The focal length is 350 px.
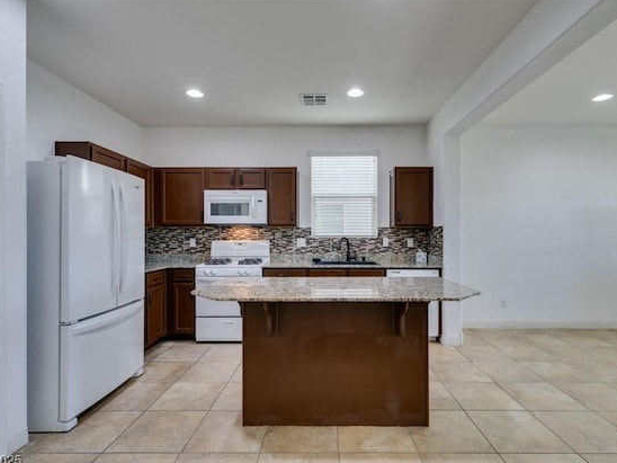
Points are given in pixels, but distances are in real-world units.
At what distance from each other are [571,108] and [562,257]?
1930 mm

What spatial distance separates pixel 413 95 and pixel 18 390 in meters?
4.03

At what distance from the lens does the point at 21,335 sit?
216 centimetres

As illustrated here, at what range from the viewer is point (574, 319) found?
4610mm

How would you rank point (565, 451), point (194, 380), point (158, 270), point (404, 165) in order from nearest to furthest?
1. point (565, 451)
2. point (194, 380)
3. point (158, 270)
4. point (404, 165)

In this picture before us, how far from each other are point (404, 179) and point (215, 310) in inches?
112

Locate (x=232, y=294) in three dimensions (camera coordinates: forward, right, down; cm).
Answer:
(208, -45, 38)

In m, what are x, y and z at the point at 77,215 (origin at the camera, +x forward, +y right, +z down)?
(2.40, -1.56, -0.11)

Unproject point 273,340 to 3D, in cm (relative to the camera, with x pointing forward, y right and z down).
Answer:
(239, -24, 75)

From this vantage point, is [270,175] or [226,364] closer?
[226,364]

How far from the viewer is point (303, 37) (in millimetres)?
2614

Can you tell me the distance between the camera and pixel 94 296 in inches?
100

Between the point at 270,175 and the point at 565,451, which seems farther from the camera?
the point at 270,175

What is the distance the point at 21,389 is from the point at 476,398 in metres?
3.14

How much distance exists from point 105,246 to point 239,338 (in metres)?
2.04

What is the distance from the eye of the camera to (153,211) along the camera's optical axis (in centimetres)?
454

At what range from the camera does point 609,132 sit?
15.0 ft

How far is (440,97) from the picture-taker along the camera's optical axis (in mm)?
3727

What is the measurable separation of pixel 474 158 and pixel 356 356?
354cm

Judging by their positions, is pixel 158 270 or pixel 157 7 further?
pixel 158 270

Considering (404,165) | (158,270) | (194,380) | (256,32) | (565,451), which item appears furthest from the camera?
(404,165)

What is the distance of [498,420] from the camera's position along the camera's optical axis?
7.80 feet

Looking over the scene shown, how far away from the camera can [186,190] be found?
4546 mm
